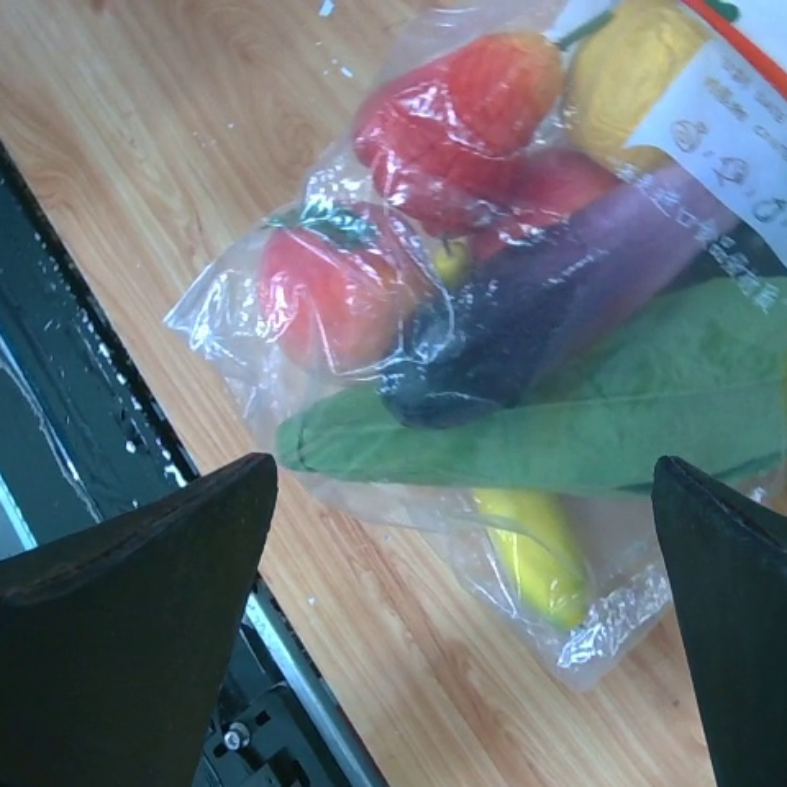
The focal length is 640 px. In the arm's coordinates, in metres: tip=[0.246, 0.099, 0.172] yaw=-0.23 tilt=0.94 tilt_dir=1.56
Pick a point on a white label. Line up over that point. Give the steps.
White label: at (720, 122)
Where the gripper would land: (531, 455)
Offset right in the picture ≈ 0.063 m
Offset up in the picture ≈ 0.108 m
Picture right, in the arm's axes = (cos(yaw), sin(yaw)) = (cos(-0.23), sin(-0.23)) = (0.974, -0.228)
Picture up, in the arm's axes = (-sin(yaw), cos(yaw)) = (0.228, 0.974)
Move = offset right * picture right + offset up * picture up = 0.063 * (0.974, -0.228) + 0.108 * (0.228, 0.974) = (0.086, 0.091) m
Goal = tip + move = (0.246, 0.099) + (0.086, 0.091) = (0.332, 0.190) m
Distance to move = sqrt(0.086^2 + 0.091^2) = 0.125 m
Lined up already (within 0.02 m)? 0.125 >= 0.02, so no
